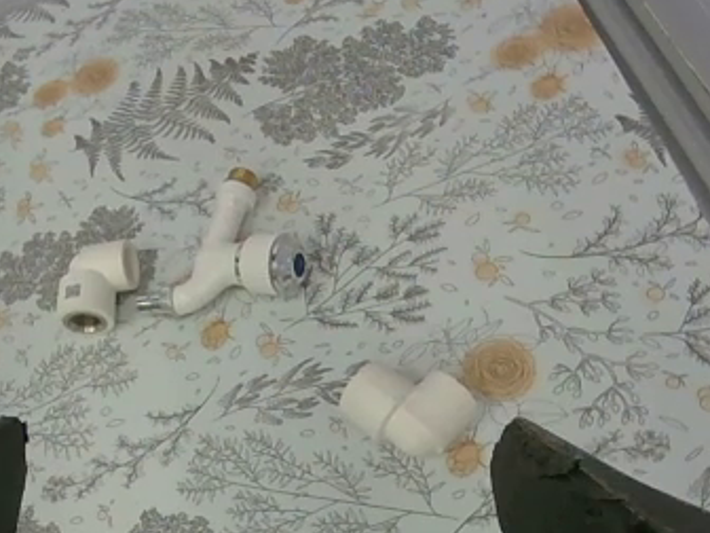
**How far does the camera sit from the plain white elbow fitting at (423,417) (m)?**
approx. 0.428m

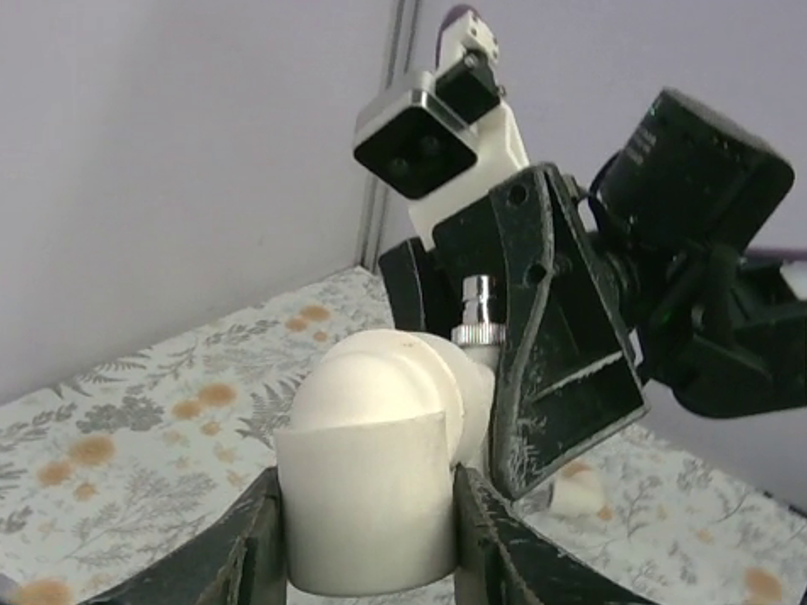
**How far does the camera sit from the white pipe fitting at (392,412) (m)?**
approx. 0.125m

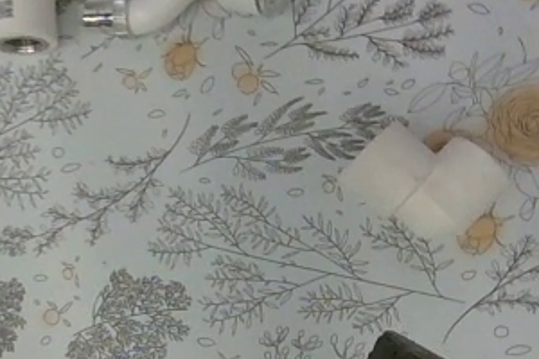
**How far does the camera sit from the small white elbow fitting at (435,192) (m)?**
approx. 0.306m

